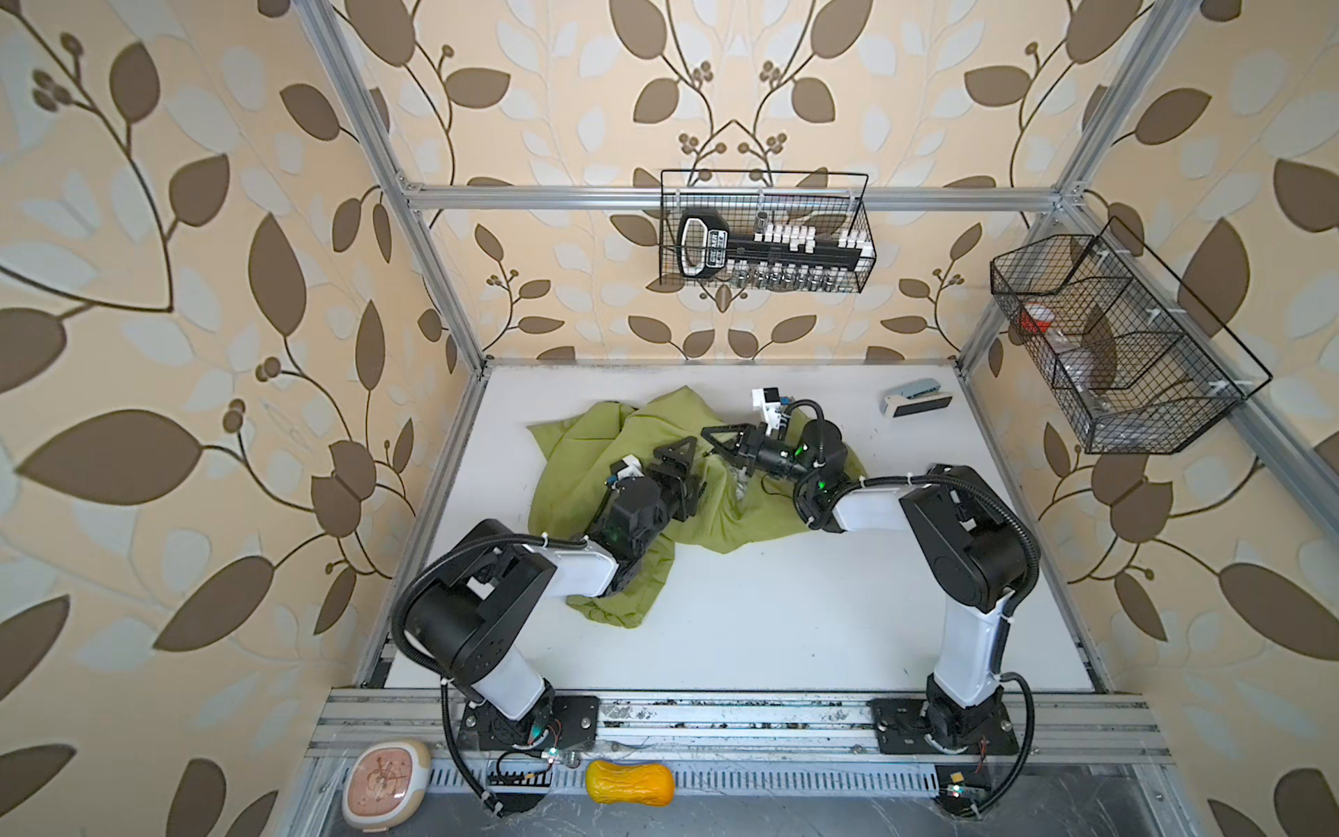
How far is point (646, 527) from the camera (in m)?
0.719
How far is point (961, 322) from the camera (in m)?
1.173
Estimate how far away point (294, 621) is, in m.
0.714
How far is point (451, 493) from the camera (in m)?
1.017
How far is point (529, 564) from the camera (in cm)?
49.1
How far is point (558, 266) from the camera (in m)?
1.066
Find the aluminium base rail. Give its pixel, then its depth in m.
(434, 722), 0.766 m
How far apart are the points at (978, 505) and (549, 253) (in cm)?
88.1
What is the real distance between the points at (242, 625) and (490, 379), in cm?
67.6
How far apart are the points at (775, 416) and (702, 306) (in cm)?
39.0
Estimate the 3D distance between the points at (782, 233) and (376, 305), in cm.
70.6
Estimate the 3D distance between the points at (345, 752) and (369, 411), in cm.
51.0
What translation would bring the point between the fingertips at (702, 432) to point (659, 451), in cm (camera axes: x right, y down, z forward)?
-7.0, 2.9, -4.7
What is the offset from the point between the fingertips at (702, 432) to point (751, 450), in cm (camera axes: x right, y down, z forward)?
7.3, 2.5, -7.4
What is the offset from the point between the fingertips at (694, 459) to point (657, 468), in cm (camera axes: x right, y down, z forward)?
-6.0, 0.6, -9.0
